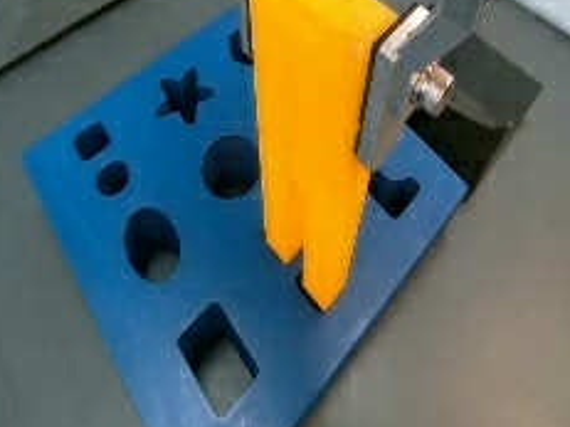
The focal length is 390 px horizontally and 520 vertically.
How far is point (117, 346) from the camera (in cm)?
21.5
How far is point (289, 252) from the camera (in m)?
0.229
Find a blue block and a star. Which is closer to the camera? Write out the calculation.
Blue block: pixel (132, 181), depth ≈ 26.3 cm
Star: pixel (183, 95), depth ≈ 31.6 cm
Depths: 26.3 < 31.6
Closer to the camera: blue block
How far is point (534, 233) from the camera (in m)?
0.310
